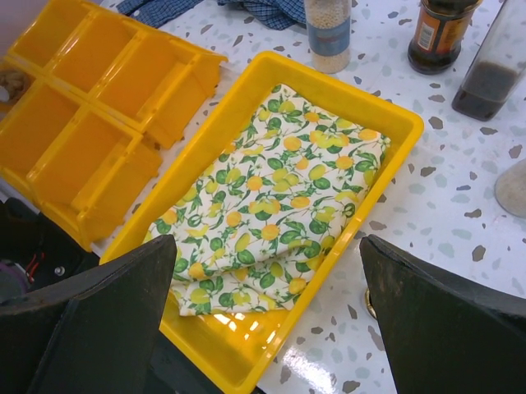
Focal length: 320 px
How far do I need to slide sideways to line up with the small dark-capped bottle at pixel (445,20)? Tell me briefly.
Best guess: 7.9 in to the right.
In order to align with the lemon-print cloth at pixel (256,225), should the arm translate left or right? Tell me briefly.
My answer: left.
